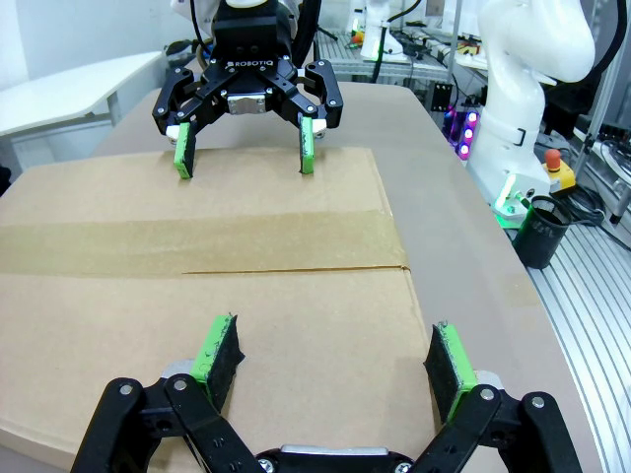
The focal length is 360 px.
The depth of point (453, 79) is 1.411 meters.
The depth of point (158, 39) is 2.313 meters.
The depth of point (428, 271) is 0.336 meters.
